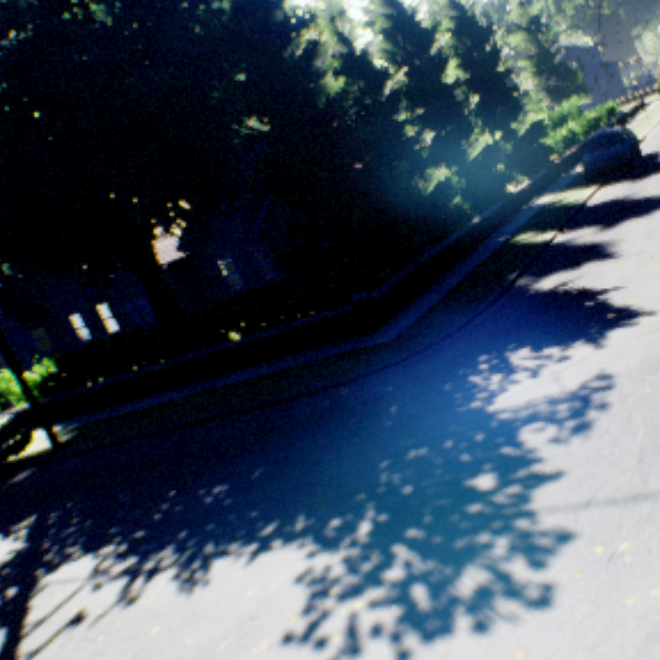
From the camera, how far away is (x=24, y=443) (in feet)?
70.8

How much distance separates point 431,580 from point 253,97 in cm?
1547

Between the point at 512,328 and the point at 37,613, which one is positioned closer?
the point at 37,613

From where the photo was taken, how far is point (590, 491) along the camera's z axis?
277 inches

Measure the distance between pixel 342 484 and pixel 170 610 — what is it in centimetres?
243

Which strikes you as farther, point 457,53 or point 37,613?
point 457,53

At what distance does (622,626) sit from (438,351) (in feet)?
29.8

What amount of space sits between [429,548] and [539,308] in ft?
24.6

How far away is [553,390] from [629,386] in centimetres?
120

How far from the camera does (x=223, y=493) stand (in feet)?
39.5

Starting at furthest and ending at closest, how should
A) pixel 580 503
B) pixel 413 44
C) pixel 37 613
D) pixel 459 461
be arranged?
pixel 413 44, pixel 37 613, pixel 459 461, pixel 580 503

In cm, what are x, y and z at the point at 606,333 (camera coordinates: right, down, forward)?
(431, 6, 1087)

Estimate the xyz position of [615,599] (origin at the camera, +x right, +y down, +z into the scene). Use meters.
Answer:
(2.20, 2.06, 5.48)

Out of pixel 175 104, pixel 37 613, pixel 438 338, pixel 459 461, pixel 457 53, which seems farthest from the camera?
pixel 457 53

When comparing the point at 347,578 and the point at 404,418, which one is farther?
the point at 404,418

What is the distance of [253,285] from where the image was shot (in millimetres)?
32969

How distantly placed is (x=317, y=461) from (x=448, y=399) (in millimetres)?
2140

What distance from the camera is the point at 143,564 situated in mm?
10797

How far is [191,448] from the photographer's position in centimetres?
1558

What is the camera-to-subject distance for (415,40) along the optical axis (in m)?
26.4

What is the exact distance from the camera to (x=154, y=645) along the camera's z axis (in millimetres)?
8472

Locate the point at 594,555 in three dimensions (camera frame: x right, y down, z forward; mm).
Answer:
(2263, 1918, 6089)

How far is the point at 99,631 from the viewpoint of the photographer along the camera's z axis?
31.0 ft
